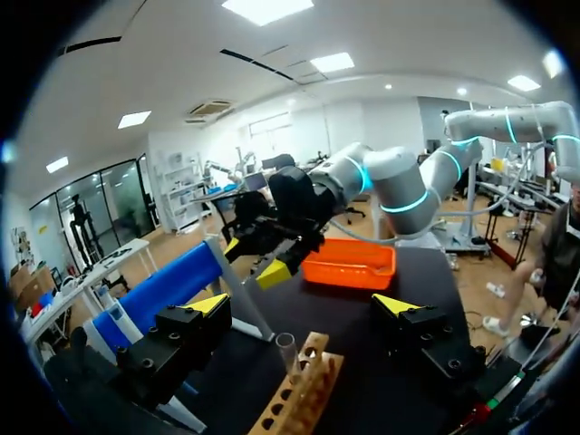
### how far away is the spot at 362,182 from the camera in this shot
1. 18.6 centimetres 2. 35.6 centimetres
2. 35.6 centimetres

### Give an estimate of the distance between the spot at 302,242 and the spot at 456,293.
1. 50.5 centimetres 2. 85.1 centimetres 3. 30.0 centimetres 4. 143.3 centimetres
1. 50.5 centimetres

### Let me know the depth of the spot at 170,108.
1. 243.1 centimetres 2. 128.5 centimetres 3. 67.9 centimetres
1. 243.1 centimetres

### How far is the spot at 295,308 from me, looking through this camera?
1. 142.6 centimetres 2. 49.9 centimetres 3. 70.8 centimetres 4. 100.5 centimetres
2. 49.9 centimetres

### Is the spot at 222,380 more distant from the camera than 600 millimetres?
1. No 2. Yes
1. No

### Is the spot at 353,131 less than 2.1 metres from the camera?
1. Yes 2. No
2. No

